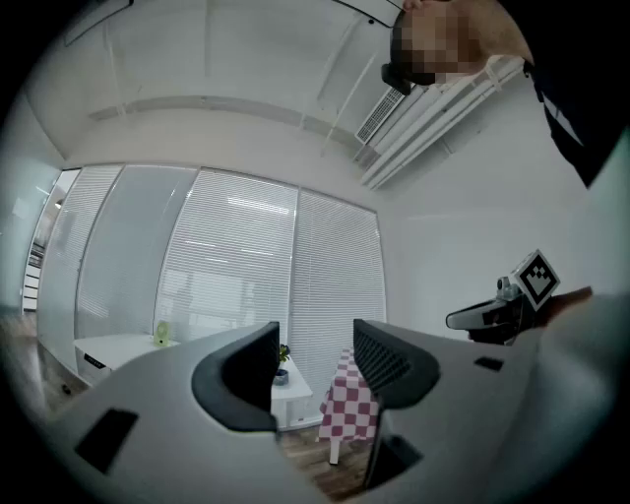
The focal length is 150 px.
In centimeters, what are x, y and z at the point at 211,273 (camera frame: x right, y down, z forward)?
(-77.0, 15.1, 95.6)

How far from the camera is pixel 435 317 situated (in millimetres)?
1067

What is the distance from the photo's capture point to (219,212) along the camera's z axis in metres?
1.089

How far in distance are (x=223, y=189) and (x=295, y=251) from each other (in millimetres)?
868

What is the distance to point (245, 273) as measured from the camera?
41.93 inches

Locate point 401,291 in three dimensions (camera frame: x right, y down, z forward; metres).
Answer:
(1.008, 0.465, 1.585)

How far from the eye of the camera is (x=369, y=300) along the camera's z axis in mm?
1453

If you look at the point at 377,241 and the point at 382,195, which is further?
the point at 382,195

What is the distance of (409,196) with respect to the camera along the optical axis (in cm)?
164.7

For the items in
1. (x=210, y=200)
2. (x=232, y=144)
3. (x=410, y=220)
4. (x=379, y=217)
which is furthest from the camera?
(x=379, y=217)

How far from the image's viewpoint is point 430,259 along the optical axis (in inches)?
50.04

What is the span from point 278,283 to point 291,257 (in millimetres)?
254

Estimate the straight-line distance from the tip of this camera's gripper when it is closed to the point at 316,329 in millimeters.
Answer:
1219

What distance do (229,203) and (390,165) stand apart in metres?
1.781

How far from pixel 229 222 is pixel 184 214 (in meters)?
0.400

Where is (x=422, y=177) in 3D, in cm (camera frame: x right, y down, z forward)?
(129.8, -91.3, 146.1)

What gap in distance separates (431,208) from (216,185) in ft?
7.105

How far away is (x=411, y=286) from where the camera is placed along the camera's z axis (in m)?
1.405

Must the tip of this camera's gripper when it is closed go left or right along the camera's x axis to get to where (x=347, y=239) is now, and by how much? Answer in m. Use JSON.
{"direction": "right", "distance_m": 0.332}

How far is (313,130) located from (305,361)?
109.16 inches

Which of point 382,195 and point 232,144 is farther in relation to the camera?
point 382,195

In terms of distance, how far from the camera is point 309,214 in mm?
1445

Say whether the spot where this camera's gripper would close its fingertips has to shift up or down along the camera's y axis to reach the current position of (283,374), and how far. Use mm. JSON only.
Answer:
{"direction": "down", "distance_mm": 513}

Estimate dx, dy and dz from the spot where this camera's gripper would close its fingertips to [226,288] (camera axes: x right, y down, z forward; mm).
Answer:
(-660, 213, 868)

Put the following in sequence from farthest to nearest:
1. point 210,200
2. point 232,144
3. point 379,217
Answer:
point 379,217
point 232,144
point 210,200

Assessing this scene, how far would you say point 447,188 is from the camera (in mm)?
1159

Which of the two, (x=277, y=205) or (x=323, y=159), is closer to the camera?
(x=277, y=205)
